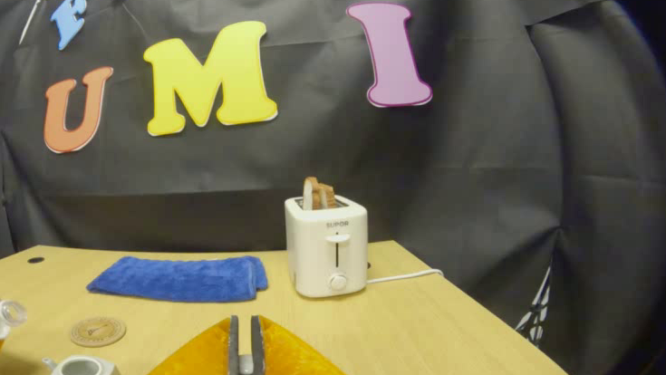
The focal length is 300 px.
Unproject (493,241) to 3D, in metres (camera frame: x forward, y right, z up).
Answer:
(0.592, 0.381, -0.133)

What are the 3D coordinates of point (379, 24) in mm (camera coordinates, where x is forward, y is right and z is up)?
(578, 137, 417)

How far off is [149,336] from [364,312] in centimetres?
31.7

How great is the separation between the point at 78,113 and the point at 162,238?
540 mm

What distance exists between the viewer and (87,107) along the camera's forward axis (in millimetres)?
618

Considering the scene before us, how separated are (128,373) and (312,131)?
60.4 centimetres

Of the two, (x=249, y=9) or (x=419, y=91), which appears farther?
(x=249, y=9)

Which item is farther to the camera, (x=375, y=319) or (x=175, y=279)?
(x=175, y=279)

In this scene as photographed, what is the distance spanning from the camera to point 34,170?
0.586 meters

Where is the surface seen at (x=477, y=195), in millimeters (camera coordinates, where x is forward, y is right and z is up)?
(606, 332, -18)

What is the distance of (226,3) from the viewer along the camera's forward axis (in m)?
0.635

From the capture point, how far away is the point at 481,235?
0.605 metres

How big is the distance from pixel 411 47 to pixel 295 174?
43.0 centimetres

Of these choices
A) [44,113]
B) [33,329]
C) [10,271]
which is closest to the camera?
[33,329]

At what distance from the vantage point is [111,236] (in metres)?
0.628

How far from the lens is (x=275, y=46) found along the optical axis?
63.1 cm

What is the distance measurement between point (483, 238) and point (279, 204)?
1.599 feet

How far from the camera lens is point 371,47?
0.586 m

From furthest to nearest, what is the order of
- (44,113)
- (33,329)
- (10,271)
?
(44,113) → (10,271) → (33,329)

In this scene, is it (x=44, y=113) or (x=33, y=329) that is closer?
(x=33, y=329)

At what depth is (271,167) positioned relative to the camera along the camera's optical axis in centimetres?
64.5

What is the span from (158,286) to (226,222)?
252 mm

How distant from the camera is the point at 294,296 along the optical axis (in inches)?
18.26
